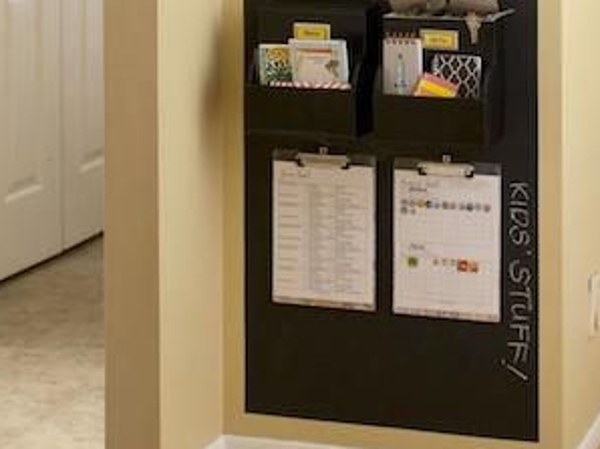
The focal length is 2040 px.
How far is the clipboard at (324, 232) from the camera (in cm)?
423.8
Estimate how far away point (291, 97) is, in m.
4.074
